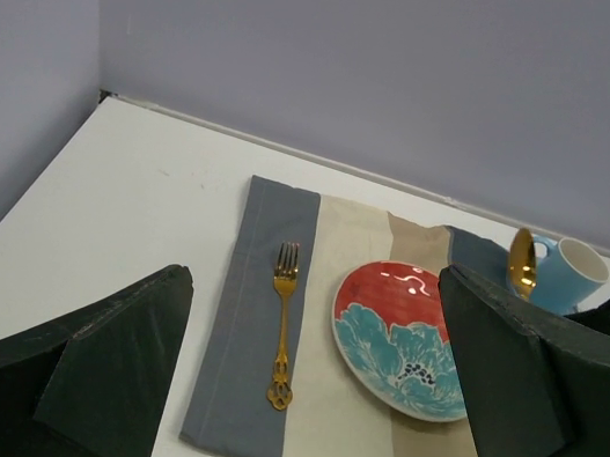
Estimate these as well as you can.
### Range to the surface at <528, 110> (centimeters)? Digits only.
69.2

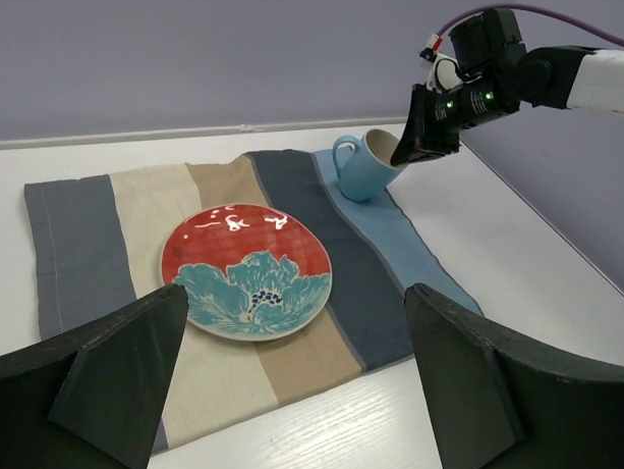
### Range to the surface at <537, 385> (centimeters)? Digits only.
6.3

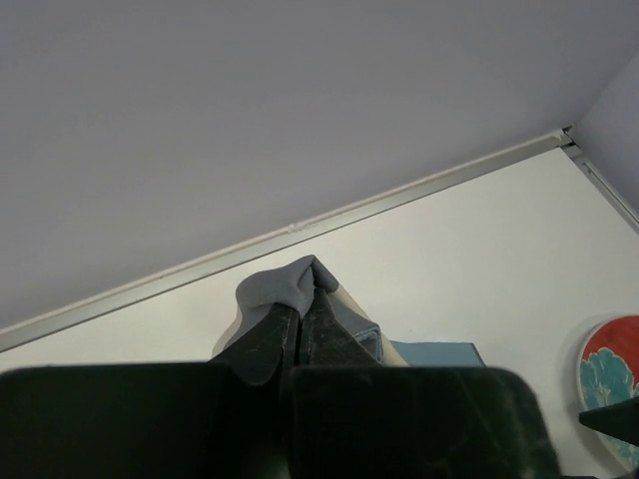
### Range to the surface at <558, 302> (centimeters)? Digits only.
55.7

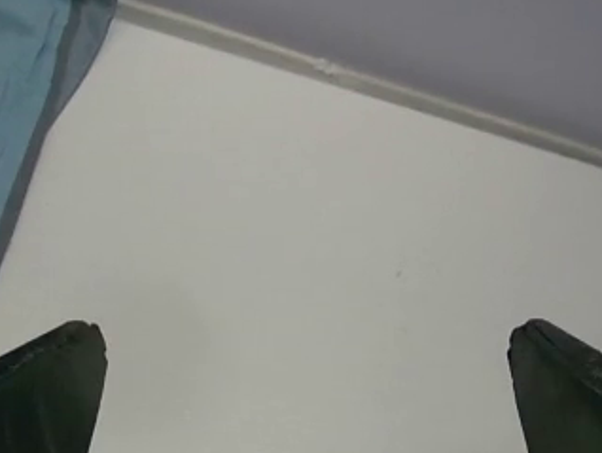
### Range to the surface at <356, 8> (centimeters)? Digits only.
66.6

